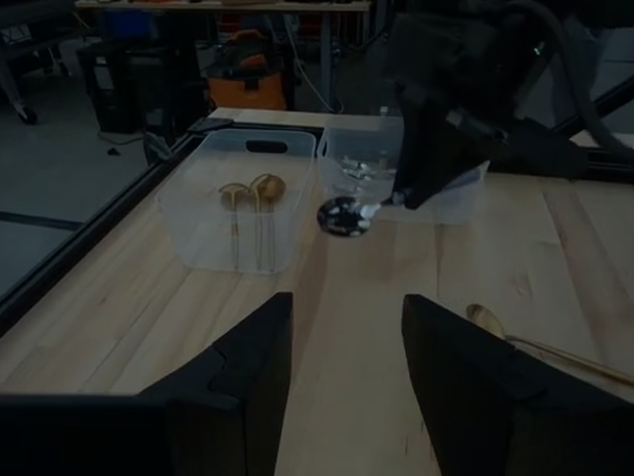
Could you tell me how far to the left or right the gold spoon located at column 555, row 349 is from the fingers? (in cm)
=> Probably 19.4 centimeters right.
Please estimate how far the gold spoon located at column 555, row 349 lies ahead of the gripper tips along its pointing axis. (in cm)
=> Something like 21.9 centimeters.
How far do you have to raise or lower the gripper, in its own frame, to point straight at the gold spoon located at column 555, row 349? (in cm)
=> Offset is 15.6 centimeters down.
